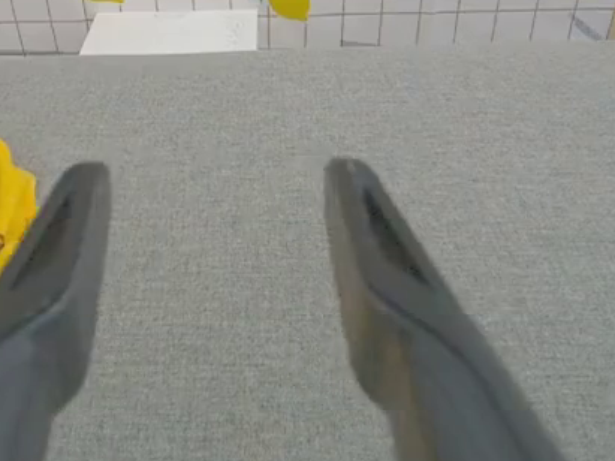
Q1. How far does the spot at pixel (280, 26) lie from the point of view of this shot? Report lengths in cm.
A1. 96.3 cm.

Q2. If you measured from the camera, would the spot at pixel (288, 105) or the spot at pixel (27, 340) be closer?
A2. The spot at pixel (27, 340).

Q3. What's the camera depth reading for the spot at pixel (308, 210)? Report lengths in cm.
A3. 32.3 cm.

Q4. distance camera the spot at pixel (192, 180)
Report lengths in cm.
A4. 33.7 cm.

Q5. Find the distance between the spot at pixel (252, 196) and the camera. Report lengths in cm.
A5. 32.9 cm.

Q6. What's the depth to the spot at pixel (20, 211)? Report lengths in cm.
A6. 30.5 cm.

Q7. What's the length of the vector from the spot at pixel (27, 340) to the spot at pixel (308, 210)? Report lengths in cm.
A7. 25.3 cm.

